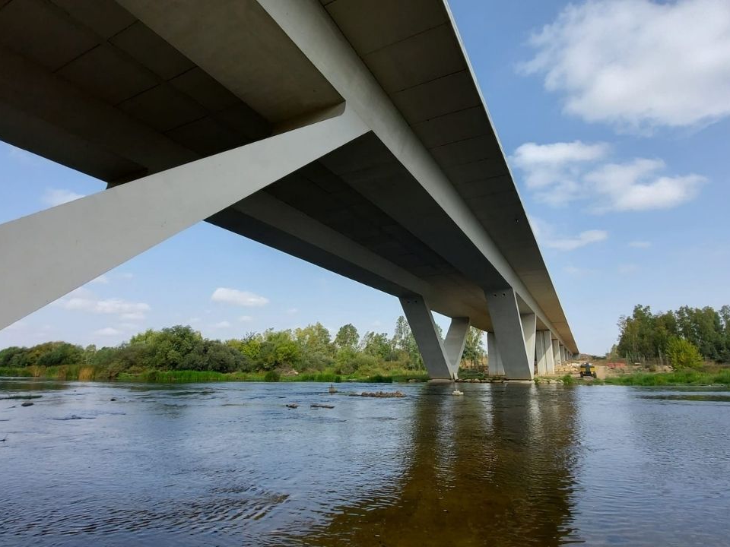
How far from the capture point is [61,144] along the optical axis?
29.0ft

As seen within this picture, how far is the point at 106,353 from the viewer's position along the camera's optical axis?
52.6 m

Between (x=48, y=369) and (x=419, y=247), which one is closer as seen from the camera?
(x=419, y=247)

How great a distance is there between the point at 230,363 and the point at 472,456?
1858 inches

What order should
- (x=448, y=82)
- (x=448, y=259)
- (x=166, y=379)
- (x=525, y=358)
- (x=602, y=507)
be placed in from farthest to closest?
(x=166, y=379) → (x=525, y=358) → (x=448, y=259) → (x=448, y=82) → (x=602, y=507)

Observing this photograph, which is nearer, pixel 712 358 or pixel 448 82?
pixel 448 82

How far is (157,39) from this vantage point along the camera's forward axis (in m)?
6.29

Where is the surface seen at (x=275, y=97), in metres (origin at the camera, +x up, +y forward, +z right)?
(2.98, 6.94, -1.47)

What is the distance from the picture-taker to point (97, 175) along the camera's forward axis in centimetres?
1038

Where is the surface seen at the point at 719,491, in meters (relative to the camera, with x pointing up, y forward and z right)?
(-1.69, 2.89, 2.76)

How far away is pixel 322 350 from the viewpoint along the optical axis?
79.1 meters

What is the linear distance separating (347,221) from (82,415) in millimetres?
9256

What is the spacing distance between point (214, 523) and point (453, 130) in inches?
354

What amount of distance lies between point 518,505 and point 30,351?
74.9 m

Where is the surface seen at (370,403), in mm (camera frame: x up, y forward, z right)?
(-3513, 10838, 204)

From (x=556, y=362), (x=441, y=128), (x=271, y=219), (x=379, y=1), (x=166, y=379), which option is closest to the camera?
(x=379, y=1)

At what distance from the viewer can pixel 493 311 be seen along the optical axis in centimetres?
2283

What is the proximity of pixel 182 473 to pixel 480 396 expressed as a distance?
11399mm

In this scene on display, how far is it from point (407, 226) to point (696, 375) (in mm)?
24075

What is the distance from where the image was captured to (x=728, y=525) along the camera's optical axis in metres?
2.24

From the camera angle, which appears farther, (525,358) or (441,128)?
(525,358)

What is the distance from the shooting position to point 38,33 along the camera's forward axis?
642 cm

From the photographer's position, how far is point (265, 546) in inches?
84.0
